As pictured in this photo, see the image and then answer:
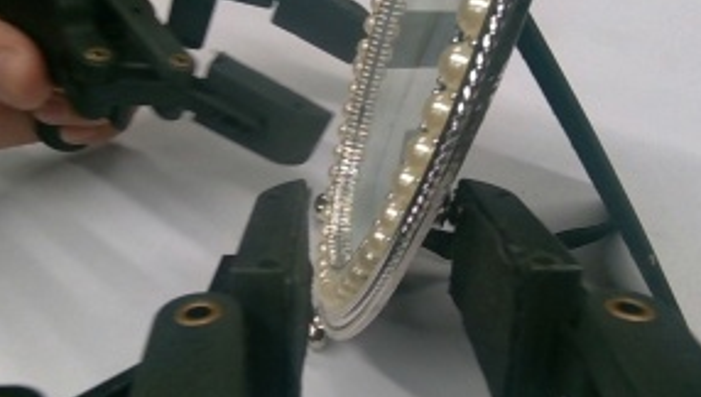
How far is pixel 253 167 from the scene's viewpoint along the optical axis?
9.69 inches

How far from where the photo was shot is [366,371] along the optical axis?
0.17 metres

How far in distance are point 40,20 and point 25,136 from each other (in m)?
0.08

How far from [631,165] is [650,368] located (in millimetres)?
187

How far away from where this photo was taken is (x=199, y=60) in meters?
0.32

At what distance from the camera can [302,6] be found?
21.9 cm

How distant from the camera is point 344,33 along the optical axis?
0.725 feet

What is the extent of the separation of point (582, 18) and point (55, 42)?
272 mm

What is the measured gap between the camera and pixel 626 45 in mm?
284

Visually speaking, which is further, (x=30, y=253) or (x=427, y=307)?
(x=30, y=253)

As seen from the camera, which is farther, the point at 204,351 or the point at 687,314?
the point at 687,314

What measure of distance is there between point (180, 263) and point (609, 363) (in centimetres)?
17.7

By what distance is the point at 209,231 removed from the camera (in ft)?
0.72

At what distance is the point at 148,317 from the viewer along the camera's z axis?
193 millimetres

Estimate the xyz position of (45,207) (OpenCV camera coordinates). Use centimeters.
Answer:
(-14.1, 0.4, 24.2)

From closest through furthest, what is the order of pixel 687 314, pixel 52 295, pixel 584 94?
pixel 687 314, pixel 52 295, pixel 584 94

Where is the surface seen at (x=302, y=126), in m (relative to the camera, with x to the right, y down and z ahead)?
(-0.017, -0.025, 0.187)

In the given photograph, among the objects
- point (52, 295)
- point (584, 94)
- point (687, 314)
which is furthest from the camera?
point (584, 94)

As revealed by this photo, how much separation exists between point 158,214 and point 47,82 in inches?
2.83

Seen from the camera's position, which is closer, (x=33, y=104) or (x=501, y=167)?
(x=33, y=104)

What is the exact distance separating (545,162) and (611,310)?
17.0 cm

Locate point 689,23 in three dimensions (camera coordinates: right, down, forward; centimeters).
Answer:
(18.6, -9.6, 29.3)

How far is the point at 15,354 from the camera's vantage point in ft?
0.61
